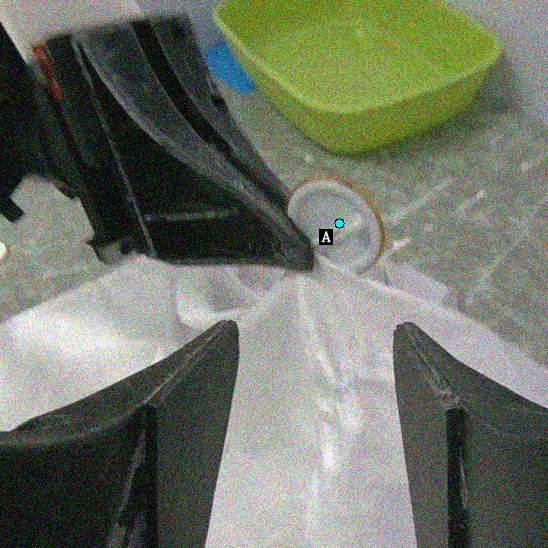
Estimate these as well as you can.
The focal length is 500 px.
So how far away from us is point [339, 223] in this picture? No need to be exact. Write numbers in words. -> nineteen centimetres
